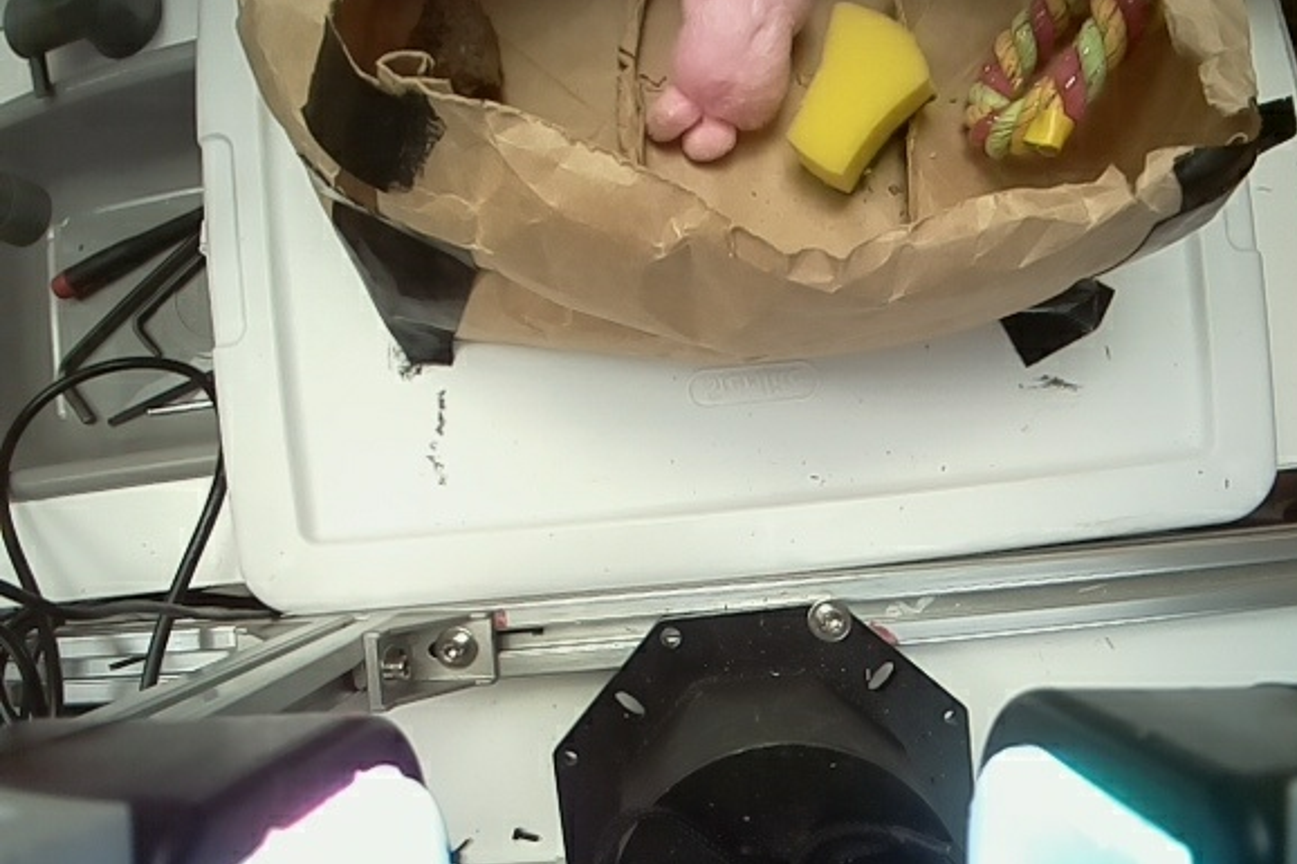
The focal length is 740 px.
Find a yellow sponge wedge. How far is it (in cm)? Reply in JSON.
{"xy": [876, 81], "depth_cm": 25.7}
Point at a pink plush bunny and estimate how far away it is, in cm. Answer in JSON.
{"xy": [746, 7], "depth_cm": 25.0}
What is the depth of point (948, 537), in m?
0.271
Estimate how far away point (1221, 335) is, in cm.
27.3
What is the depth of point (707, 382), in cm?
27.7
